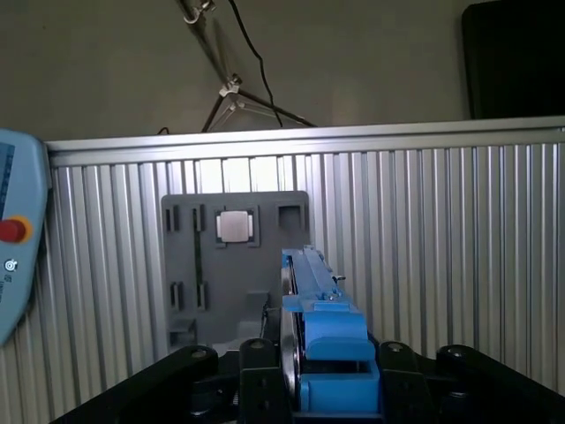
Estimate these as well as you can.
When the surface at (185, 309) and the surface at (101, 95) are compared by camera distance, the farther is the surface at (101, 95).
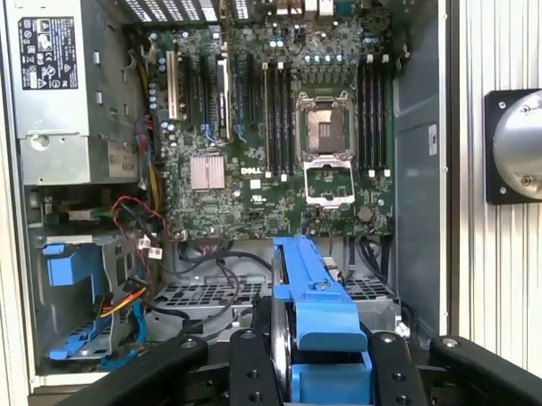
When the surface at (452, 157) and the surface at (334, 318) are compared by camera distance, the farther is the surface at (452, 157).
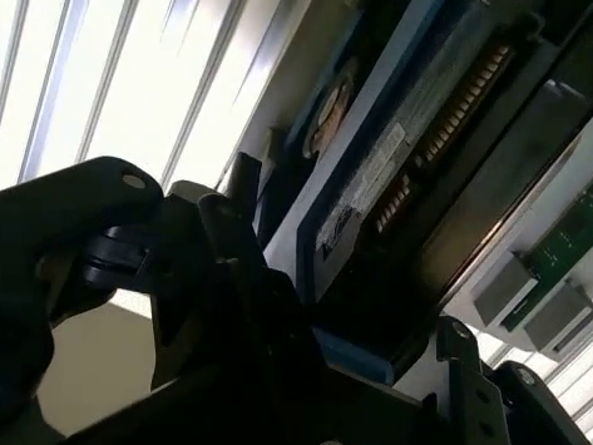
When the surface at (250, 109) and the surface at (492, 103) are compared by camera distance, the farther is the surface at (250, 109).
